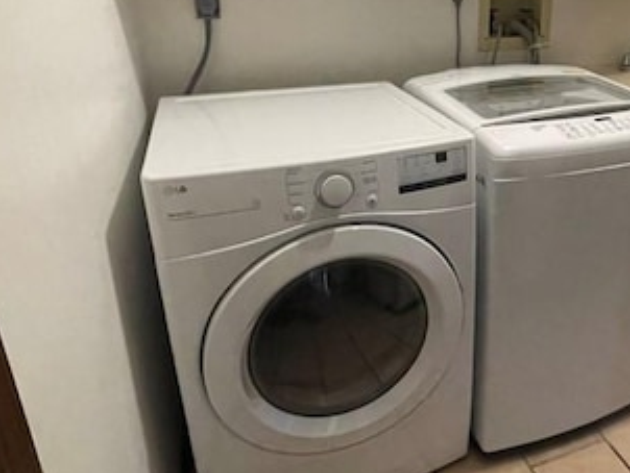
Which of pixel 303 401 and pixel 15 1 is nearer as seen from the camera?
pixel 15 1

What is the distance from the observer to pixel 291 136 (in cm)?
119

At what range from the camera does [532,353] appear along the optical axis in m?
1.39

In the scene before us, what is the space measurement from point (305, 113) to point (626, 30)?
4.43 ft

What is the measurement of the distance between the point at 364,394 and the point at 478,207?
51cm

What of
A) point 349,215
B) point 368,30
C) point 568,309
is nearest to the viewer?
point 349,215

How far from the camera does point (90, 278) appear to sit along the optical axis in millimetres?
971

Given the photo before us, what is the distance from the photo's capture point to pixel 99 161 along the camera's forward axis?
1.06m

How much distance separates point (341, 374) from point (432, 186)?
498 mm

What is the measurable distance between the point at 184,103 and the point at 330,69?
45 cm

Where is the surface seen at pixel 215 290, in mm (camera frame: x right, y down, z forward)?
(-168, 90, 1130)

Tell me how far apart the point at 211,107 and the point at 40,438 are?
88 centimetres

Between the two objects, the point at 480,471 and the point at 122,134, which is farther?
the point at 480,471

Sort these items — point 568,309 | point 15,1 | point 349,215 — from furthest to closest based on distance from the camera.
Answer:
point 568,309
point 349,215
point 15,1

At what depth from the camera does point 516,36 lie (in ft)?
5.78

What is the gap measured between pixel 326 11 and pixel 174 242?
90 cm

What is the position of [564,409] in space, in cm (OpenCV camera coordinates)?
(69, 47, 151)

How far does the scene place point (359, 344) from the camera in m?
1.33

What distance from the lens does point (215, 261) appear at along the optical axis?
1.10 m

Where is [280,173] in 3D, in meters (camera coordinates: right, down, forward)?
(-0.05, -0.12, 1.06)

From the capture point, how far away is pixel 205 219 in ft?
3.49

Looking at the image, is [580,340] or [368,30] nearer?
[580,340]

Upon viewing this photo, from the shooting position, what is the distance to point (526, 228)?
1201 millimetres
